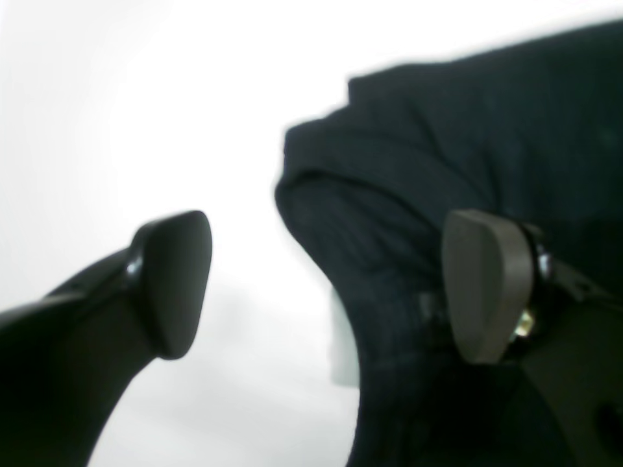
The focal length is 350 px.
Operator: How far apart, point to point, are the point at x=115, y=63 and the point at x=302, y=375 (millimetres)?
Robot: 232 millimetres
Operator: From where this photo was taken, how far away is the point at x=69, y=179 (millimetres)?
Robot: 265 millimetres
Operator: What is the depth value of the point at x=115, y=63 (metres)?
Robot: 0.239 metres
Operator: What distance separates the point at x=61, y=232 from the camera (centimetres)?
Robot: 27.5 centimetres
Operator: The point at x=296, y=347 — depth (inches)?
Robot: 8.0 inches
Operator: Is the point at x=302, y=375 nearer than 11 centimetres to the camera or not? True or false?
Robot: false
